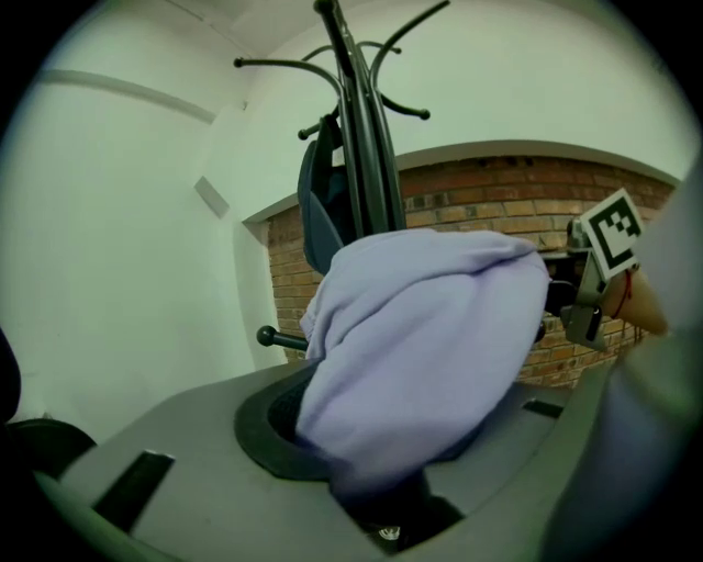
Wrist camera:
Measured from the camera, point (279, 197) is 59 centimetres away.
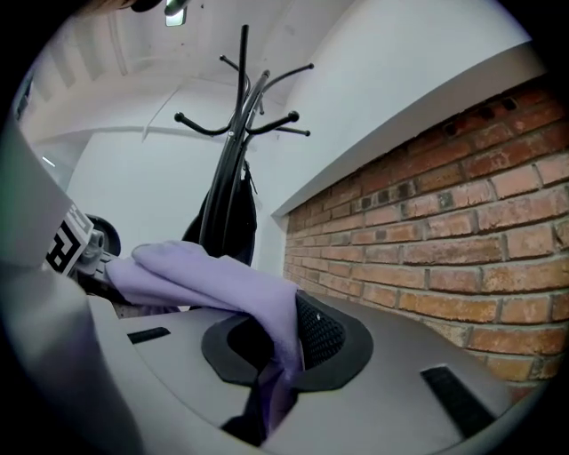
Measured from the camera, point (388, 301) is 28 centimetres away.
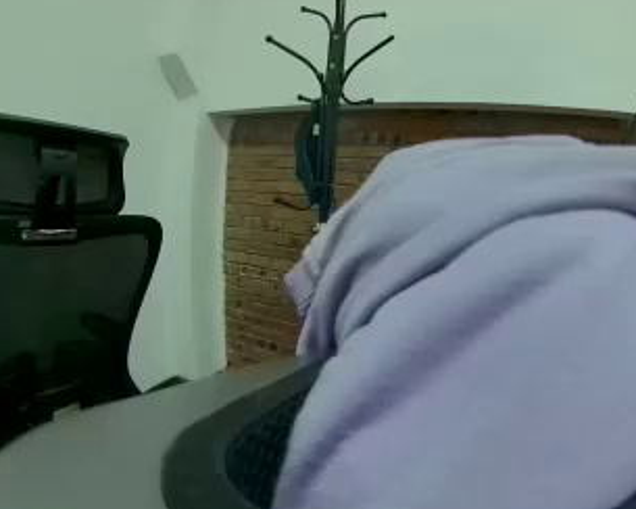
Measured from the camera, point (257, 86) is 122 centimetres away.
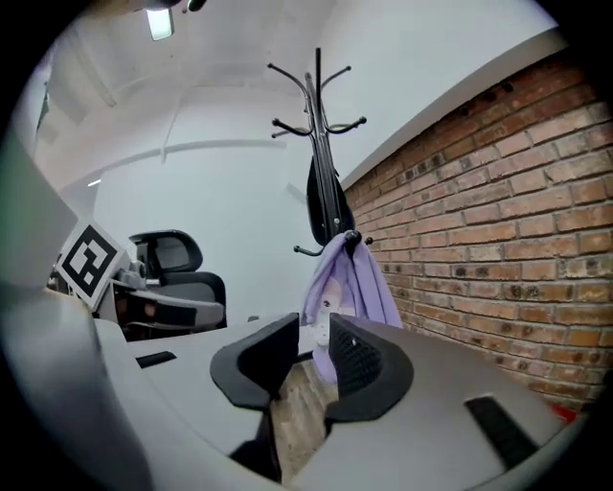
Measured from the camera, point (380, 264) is 73 centimetres away.
